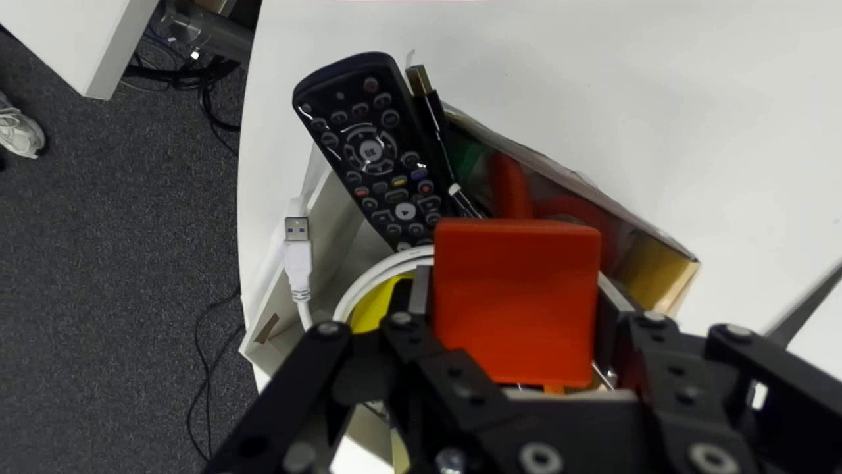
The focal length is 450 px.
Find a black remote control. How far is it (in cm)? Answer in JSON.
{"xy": [352, 97], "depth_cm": 19.2}
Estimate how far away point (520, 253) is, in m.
0.147
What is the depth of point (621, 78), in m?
0.283
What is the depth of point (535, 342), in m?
0.149
